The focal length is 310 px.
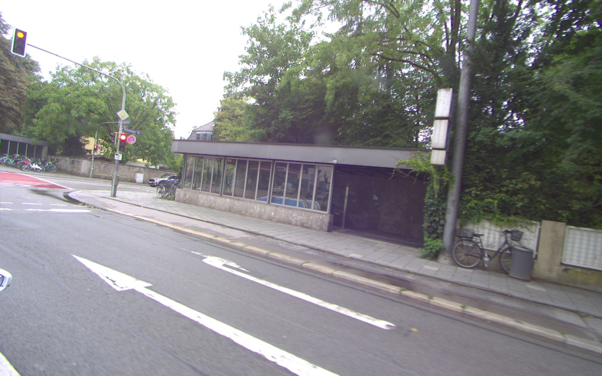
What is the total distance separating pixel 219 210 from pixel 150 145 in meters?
27.8

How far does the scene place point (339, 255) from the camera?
8.13m

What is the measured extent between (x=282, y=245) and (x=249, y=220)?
4.00 meters

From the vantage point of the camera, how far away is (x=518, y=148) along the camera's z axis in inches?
310

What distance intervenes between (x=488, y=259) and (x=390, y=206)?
20.9 feet

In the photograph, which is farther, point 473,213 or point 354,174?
point 354,174

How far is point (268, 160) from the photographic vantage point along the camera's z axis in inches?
516

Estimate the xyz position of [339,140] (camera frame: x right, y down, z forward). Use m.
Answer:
(2.13, -3.05, 17.57)

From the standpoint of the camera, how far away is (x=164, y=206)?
45.2 feet

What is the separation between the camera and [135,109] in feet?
105

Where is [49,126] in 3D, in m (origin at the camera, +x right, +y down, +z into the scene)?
(-27.06, -7.19, 33.10)

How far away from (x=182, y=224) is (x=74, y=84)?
3294 centimetres

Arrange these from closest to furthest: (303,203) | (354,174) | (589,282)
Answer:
(589,282), (303,203), (354,174)

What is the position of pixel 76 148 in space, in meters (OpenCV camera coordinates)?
(-25.45, -5.21, 34.85)

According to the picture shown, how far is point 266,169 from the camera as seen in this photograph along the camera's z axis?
18.0 metres

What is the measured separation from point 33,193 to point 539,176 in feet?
58.4

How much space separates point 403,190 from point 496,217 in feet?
18.6

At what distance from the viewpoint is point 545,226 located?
7699 millimetres

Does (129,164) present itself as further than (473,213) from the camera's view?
Yes

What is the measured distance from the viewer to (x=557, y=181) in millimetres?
7479

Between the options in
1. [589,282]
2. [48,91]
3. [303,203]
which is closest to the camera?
[589,282]

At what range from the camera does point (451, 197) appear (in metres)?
8.46

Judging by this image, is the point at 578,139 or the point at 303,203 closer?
the point at 578,139
